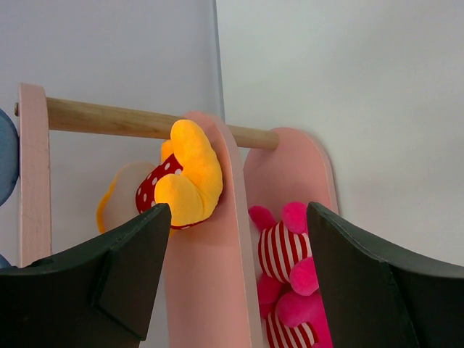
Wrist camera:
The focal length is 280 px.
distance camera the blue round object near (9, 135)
Around 20.3 centimetres.

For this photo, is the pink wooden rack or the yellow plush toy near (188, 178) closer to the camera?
Should be the yellow plush toy.

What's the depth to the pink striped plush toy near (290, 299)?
Around 34.8 centimetres.

